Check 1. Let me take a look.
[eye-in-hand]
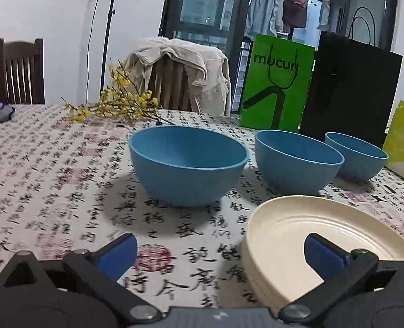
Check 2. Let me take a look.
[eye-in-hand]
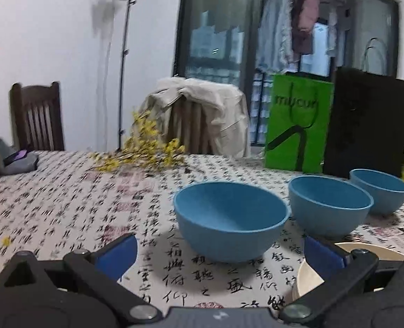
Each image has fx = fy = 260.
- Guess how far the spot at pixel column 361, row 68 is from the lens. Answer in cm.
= 227.9
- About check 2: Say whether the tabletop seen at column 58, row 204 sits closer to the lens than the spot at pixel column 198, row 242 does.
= No
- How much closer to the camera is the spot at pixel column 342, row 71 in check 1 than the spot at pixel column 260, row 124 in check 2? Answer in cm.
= 262.7
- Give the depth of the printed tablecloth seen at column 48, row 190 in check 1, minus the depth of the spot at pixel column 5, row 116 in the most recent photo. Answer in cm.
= -46.5
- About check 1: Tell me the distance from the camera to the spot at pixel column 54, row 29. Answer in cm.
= 129.1
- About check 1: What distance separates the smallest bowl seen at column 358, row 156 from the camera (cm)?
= 43.8
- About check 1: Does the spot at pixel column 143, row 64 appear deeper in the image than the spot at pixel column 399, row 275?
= Yes
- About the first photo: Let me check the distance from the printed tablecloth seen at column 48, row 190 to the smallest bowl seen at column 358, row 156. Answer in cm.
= 52.4
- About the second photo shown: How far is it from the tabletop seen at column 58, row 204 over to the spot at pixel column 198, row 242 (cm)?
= 30.9
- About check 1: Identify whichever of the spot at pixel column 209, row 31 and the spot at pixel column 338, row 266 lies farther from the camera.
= spot at pixel column 209, row 31
